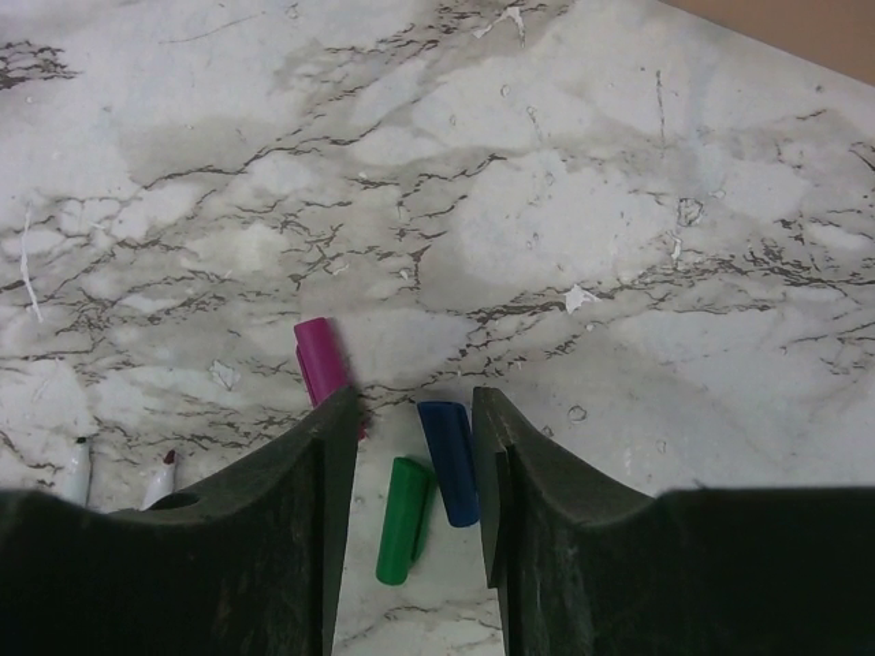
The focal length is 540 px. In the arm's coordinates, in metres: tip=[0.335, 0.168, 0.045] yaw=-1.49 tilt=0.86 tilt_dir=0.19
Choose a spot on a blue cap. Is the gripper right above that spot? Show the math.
Blue cap: pixel (445, 420)
Spot straight below the gripper: (429, 382)
Error right in the picture ≈ 0.006 m
Error up in the picture ≈ -0.011 m
Picture right, in the arm's axes = (cos(yaw), sin(yaw)) = (cos(-1.49), sin(-1.49)) = (0.081, -0.997)
Picture up, in the arm's axes = (-sin(yaw), cos(yaw)) = (0.997, 0.081)
Move = error right × picture right + error up × picture up = 0.006 × (0.081, -0.997) + (-0.011) × (0.997, 0.081) = (-0.010, -0.007) m
Target = tip + move = (0.335, 0.168) + (-0.010, -0.007) = (0.325, 0.161) m
Distance to move = √((-0.010)² + (-0.007)²) = 0.012 m
Lined up (within 0.02 m)? 0.012 < 0.02, so yes
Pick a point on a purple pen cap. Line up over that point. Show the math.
Purple pen cap: pixel (317, 351)
Spot straight below the gripper: (429, 382)
Error right in the picture ≈ -0.034 m
Error up in the picture ≈ 0.011 m
Picture right, in the arm's axes = (cos(yaw), sin(yaw)) = (cos(-1.49), sin(-1.49)) = (0.081, -0.997)
Picture up, in the arm's axes = (-sin(yaw), cos(yaw)) = (0.997, 0.081)
Move = error right × picture right + error up × picture up = -0.034 × (0.081, -0.997) + 0.011 × (0.997, 0.081) = (0.008, 0.035) m
Target = tip + move = (0.335, 0.168) + (0.008, 0.035) = (0.343, 0.203) m
Distance to move = √(0.008² + 0.035²) = 0.036 m
Lined up to begin with (within 0.02 m)? 0.036 ≥ 0.02, so no
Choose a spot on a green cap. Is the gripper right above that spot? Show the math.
Green cap: pixel (412, 485)
Spot straight below the gripper: (429, 382)
Error right in the picture ≈ -0.005 m
Error up in the picture ≈ -0.033 m
Picture right, in the arm's axes = (cos(yaw), sin(yaw)) = (cos(-1.49), sin(-1.49)) = (0.081, -0.997)
Picture up, in the arm's axes = (-sin(yaw), cos(yaw)) = (0.997, 0.081)
Move = error right × picture right + error up × picture up = -0.005 × (0.081, -0.997) + (-0.033) × (0.997, 0.081) = (-0.033, 0.002) m
Target = tip + move = (0.335, 0.168) + (-0.033, 0.002) = (0.302, 0.170) m
Distance to move = √((-0.033)² + 0.002²) = 0.033 m
Lined up (within 0.02 m)? 0.033 ≥ 0.02, so no
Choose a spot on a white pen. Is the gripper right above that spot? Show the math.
White pen: pixel (168, 470)
Spot straight below the gripper: (429, 382)
Error right in the picture ≈ -0.094 m
Error up in the picture ≈ -0.033 m
Picture right, in the arm's axes = (cos(yaw), sin(yaw)) = (cos(-1.49), sin(-1.49)) = (0.081, -0.997)
Picture up, in the arm's axes = (-sin(yaw), cos(yaw)) = (0.997, 0.081)
Move = error right × picture right + error up × picture up = -0.094 × (0.081, -0.997) + (-0.033) × (0.997, 0.081) = (-0.041, 0.091) m
Target = tip + move = (0.335, 0.168) + (-0.041, 0.091) = (0.294, 0.259) m
Distance to move = √((-0.041)² + 0.091²) = 0.100 m
Lined up (within 0.02 m)? 0.100 ≥ 0.02, so no
